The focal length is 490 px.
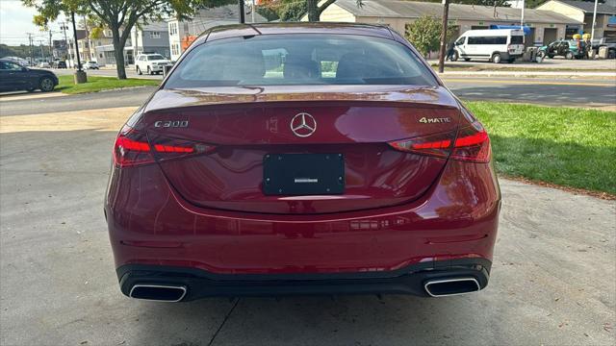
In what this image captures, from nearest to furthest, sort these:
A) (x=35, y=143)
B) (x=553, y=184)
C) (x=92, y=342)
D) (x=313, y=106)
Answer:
(x=313, y=106), (x=92, y=342), (x=553, y=184), (x=35, y=143)

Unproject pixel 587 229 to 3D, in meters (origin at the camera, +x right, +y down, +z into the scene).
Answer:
(2.42, 0.49, 4.25)

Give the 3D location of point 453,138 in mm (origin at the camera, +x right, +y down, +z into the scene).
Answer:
(663, -155, 2234)

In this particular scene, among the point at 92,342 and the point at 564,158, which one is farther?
the point at 564,158

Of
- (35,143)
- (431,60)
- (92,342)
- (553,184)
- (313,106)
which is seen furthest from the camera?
(431,60)

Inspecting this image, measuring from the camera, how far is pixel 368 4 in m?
53.9

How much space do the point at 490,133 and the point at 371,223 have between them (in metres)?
6.80

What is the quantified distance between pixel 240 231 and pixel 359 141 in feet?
2.12

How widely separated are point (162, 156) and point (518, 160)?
217 inches

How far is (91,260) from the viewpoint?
3.72m

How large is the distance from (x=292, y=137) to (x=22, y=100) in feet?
67.8

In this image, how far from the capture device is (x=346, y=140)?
2.11 meters

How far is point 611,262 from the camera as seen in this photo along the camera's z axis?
141 inches

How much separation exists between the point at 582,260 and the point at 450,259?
198cm

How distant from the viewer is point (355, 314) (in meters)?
2.91

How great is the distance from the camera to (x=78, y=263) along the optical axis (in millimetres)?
3674

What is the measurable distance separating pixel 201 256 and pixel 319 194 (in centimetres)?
59

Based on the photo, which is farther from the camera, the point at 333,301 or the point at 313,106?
the point at 333,301

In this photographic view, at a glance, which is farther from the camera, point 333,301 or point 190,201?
point 333,301

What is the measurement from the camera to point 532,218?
4539 mm

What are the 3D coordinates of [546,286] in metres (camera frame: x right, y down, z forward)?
(1.57, 0.75, 3.24)

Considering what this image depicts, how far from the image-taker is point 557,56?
49.2 metres

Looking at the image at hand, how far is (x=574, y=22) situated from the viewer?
229 ft
